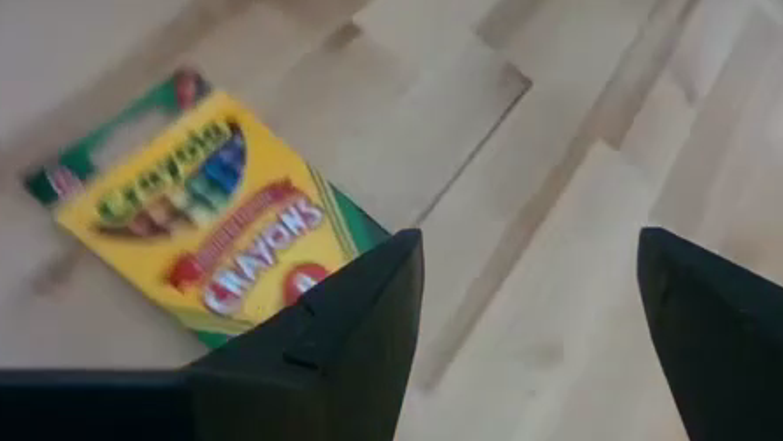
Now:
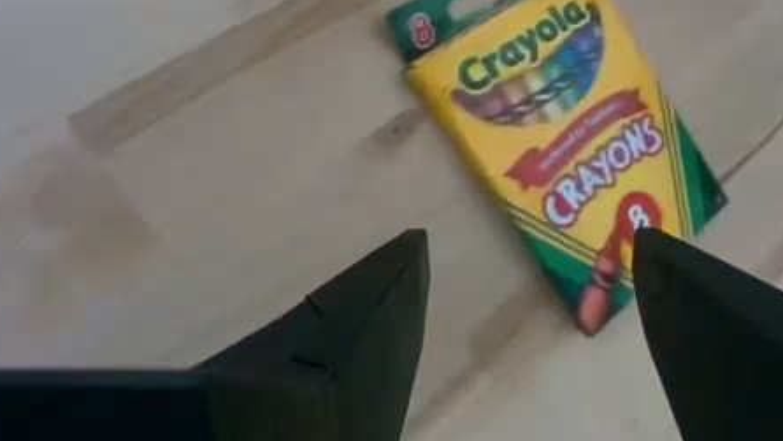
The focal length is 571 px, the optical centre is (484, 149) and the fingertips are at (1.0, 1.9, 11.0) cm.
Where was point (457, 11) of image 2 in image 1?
[99, 157]
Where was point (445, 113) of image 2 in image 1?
[92, 246]
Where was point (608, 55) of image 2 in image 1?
[252, 158]
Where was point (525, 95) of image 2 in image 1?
[171, 212]
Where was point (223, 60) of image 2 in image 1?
out of view
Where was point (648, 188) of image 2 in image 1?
[313, 257]
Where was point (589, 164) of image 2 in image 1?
[247, 252]
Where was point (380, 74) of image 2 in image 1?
[29, 227]
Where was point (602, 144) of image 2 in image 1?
[258, 232]
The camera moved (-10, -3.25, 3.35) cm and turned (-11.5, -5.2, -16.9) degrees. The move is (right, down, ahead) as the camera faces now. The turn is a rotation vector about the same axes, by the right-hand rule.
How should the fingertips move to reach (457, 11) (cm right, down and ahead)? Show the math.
Match in image 1: (99, 157)
Lens distortion: small
Corrected for the turn = (99, 157) rotated by (11.5, 5.2, 16.9) degrees = (188, -59)
Parallax in x = 188 - 457 = -269 px
Pixels from centre = 188 - 484 = -296 px
Depth = (focal length * move right - pixels from centre * move ahead) / parallax = (571 * (-10) - (-296) * 3.35) / (-269) = (-5710 - (-991.6)) / (-269) = -4718.4 / (-269) = 17.5 cm
Right of the camera = (x - centre x) * depth / focal length = (457 - 484) * 17.5 / 571 = -0.8 cm
Down from the camera = (y - centre y) * depth / focal length = (11 - 149) * 17.5 / 571 = -4.2 cm
Offset = (right, down, depth) - fingertips = (-0.8, -4.2, 17.5) - (1.0, 1.9, 11.0) = (-1.8, -6.1, 6.5) cm
Between the fingers? no
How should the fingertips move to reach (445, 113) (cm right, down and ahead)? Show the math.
Match in image 1: (92, 246)
Lens distortion: small
Corrected for the turn = (92, 246) rotated by (11.5, 5.2, 16.9) degrees = (167, 25)
Parallax in x = 167 - 445 = -278 px
Pixels from centre = 167 - 484 = -317 px
Depth = (focal length * move right - pixels from centre * move ahead) / parallax = (571 * (-10) - (-317) * 3.35) / (-278) = (-5710 - (-1061.95)) / (-278) = -4648.05 / (-278) = 16.7 cm
Right of the camera = (x - centre x) * depth / focal length = (445 - 484) * 16.7 / 571 = -1.1 cm
Down from the camera = (y - centre y) * depth / focal length = (113 - 149) * 16.7 / 571 = -1.1 cm
Offset = (right, down, depth) - fingertips = (-1.1, -1.1, 16.7) - (1.0, 1.9, 11.0) = (-2.1, -3.0, 5.7) cm
Between the fingers? no
